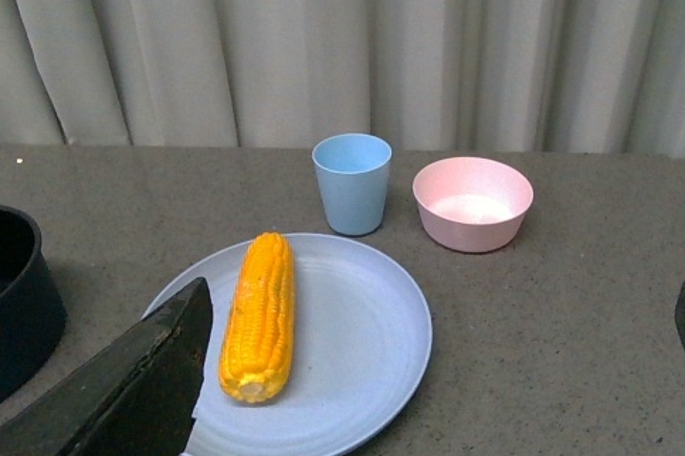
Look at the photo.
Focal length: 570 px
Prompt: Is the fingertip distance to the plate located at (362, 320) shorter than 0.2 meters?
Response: no

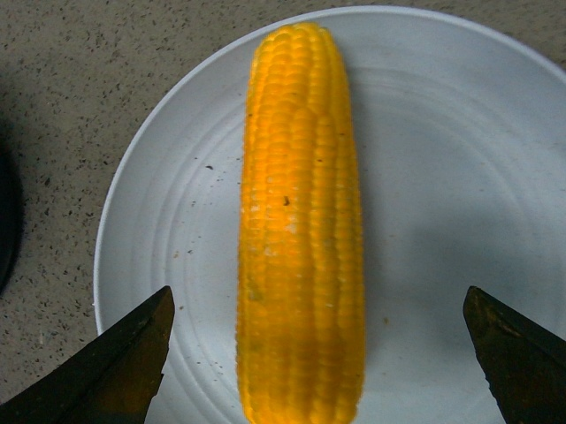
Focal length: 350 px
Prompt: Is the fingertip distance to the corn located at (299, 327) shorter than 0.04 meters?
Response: yes

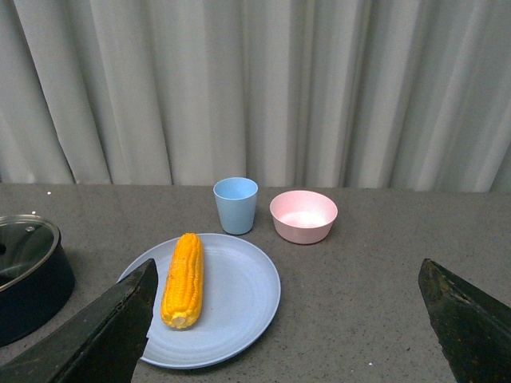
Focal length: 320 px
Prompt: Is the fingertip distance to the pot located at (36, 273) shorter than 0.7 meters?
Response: yes

